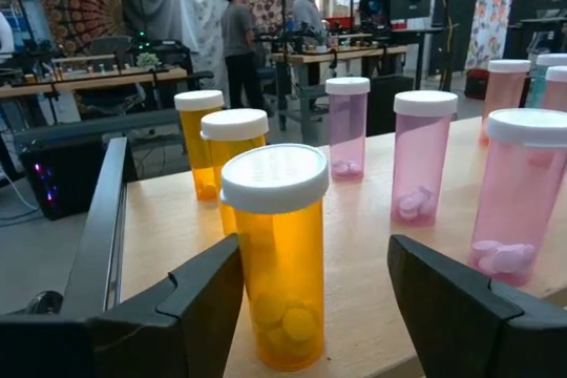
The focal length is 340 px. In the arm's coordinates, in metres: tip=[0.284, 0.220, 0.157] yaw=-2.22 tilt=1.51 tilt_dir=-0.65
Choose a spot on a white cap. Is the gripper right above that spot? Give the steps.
White cap: pixel (275, 176)
Where the gripper would land: (325, 305)
Error right in the image ≈ -0.012 m
Error up in the image ≈ -0.022 m, ignoring height (the point only appears above the landing spot because of the viewpoint)
Image right, in the arm's axes = (cos(yaw), sin(yaw)) = (cos(-2.22), sin(-2.22)) = (-0.605, -0.797)
Image up, in the arm's axes = (-sin(yaw), cos(yaw)) = (0.797, -0.605)
Move = error right · image right + error up · image up = -0.012 · (-0.605, -0.797) + (-0.022) · (0.797, -0.605) = (-0.010, 0.023) m
New position = tip + move = (0.284, 0.220) + (-0.010, 0.023) = (0.274, 0.243) m
Distance to move = √((-0.010)² + 0.023²) = 0.025 m
Lined up (within 0.02 m)? 0.025 ≥ 0.02, so no
